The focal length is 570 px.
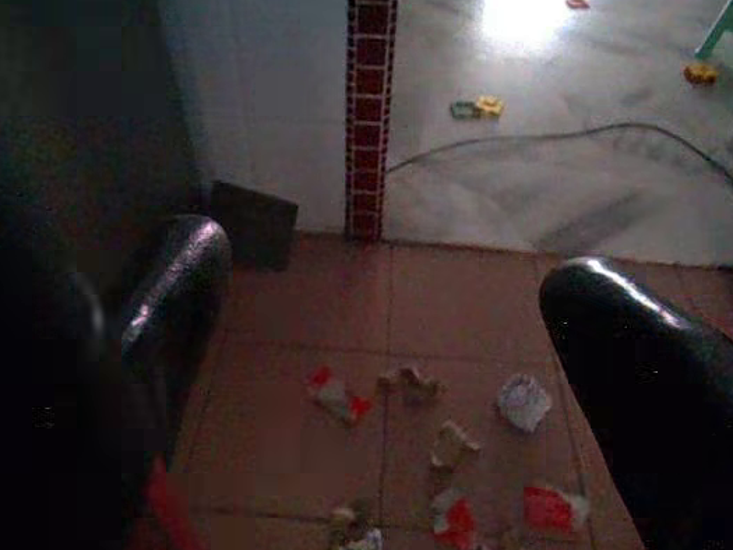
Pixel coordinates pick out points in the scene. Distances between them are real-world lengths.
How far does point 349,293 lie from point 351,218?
15.4 centimetres

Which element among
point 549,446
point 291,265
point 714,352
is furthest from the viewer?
point 291,265

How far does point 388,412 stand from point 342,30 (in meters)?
0.576

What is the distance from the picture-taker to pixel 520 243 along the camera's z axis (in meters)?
1.130

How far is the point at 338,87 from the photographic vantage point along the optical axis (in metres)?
0.898

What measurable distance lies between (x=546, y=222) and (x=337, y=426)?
62.7 cm

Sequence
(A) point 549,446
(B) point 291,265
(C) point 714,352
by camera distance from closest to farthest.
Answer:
(C) point 714,352 < (A) point 549,446 < (B) point 291,265

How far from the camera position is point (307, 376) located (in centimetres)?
89.4

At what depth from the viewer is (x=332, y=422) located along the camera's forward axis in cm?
84.6

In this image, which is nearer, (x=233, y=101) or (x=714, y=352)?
(x=714, y=352)

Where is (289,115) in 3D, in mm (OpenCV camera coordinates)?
(-130, -267, 942)

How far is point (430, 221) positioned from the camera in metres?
1.165

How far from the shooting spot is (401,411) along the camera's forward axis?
2.841 ft

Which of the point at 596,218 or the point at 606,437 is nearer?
the point at 606,437

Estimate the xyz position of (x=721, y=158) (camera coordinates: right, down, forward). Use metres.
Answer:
(0.833, -0.275, 1.355)

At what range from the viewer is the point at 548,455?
83.2 cm

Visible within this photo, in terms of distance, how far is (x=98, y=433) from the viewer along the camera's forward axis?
0.206ft

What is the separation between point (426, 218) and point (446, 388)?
40.3cm

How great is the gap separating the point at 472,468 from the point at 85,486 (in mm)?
812

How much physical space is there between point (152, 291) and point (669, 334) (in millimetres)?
70

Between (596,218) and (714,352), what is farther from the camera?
(596,218)

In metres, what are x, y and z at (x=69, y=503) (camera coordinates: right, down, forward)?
(-0.034, 0.026, 0.063)

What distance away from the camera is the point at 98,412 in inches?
2.45
